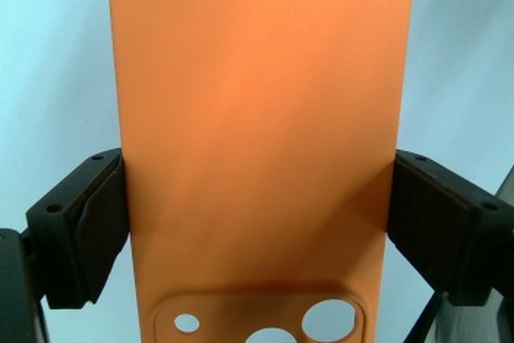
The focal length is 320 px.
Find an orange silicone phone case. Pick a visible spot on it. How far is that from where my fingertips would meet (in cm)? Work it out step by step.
Where the fingertips would meet: pixel (264, 172), depth ≈ 11.2 cm
Orange silicone phone case: pixel (259, 72), depth ≈ 7.5 cm
Forward = object depth - fingertip depth = 7.5 - 11.2 = -3.7 cm
Right of the fingertips ≈ -0.4 cm
Down from the fingertips ≈ -2.4 cm
Distance = √(forward² + right² + down²) = √((-3.7)² + (-0.4)² + (-2.4)²) = 4.4 cm
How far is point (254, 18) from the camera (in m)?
0.072
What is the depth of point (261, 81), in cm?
7.5
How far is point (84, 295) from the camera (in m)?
0.070
